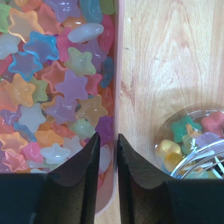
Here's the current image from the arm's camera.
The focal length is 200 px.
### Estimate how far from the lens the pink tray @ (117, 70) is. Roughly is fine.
132 mm

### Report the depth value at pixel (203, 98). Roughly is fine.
167 mm

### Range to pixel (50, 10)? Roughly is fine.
118 mm

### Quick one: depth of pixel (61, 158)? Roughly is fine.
150 mm

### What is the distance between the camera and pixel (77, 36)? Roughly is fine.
120 mm

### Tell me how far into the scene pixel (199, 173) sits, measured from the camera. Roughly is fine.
138 mm

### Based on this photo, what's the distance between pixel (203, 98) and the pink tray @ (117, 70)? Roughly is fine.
81 mm

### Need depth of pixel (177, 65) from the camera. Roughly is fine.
155 mm

